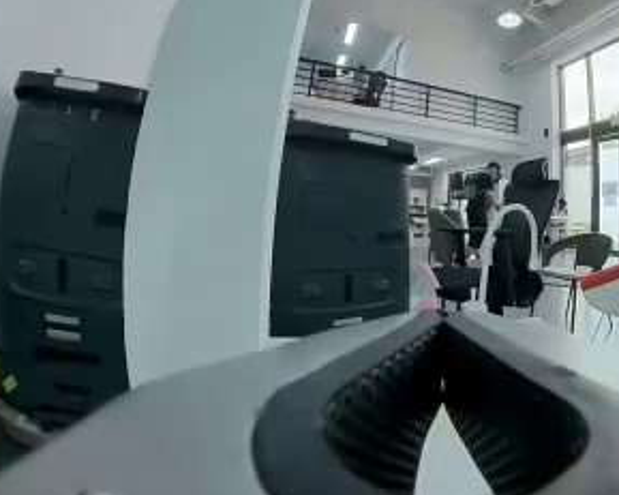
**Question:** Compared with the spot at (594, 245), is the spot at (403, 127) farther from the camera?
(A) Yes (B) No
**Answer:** (A)

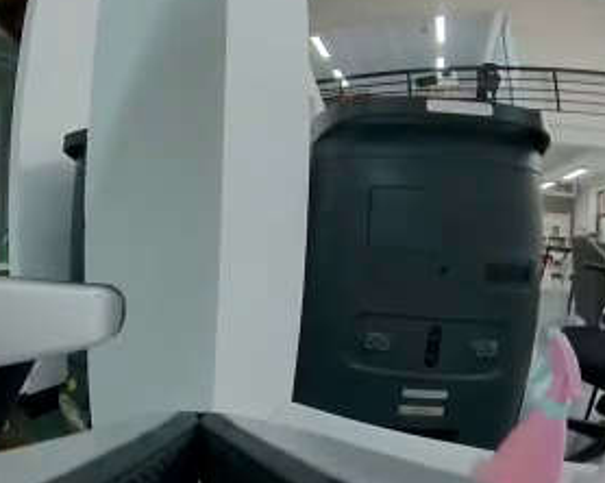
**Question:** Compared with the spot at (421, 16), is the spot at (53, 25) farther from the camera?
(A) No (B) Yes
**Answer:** (A)

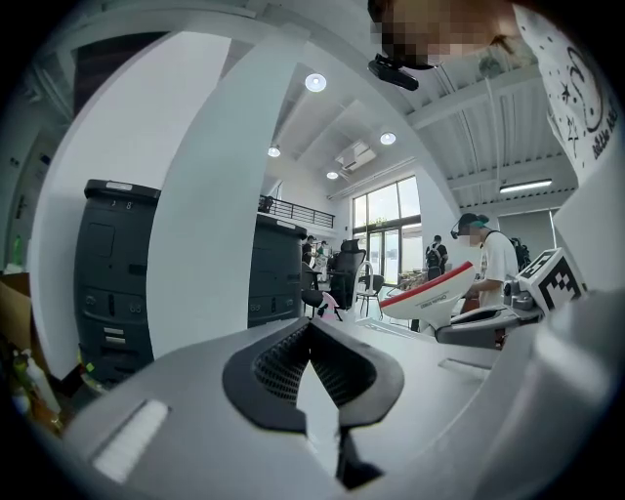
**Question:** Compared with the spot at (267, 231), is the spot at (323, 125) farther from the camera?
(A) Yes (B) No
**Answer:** (A)

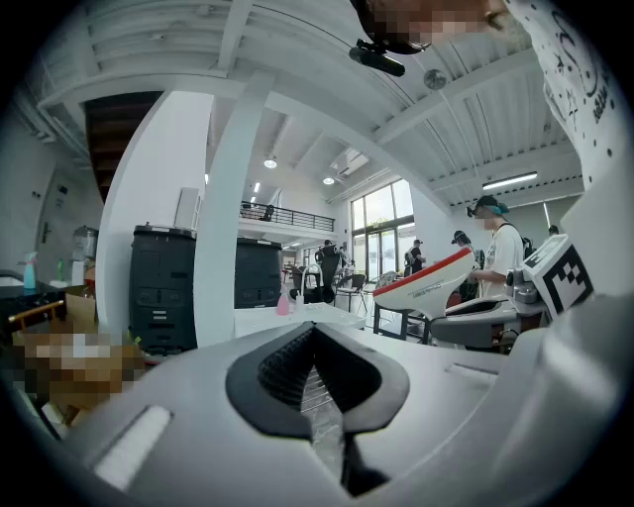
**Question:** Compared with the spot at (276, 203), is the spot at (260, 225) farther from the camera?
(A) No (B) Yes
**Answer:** (A)

